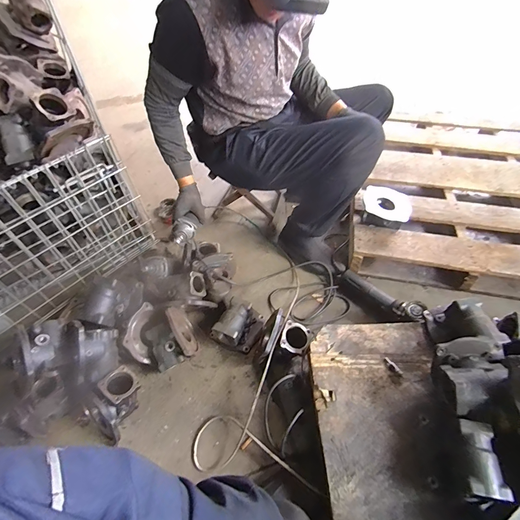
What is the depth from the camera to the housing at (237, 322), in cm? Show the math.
Edges: (251, 304), (222, 346)
Actual span across the line of sight ≈ 14.9 cm
Apparent span = √((251 − 222)² + (346 − 304)²) = 51 px
Focal length ≈ 310 px
Distance = focal length × actual span ÷ apparent span = 310 × 14.9 ÷ 51 = 90.6 cm
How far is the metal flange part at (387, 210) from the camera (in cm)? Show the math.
Edges: (364, 207), (412, 207)
Actual span across the line of sight ≈ 16.9 cm
Apparent span = 412 − 364 = 48 px
Distance = focal length × actual span ÷ apparent span = 310 × 16.9 ÷ 48 = 109.1 cm
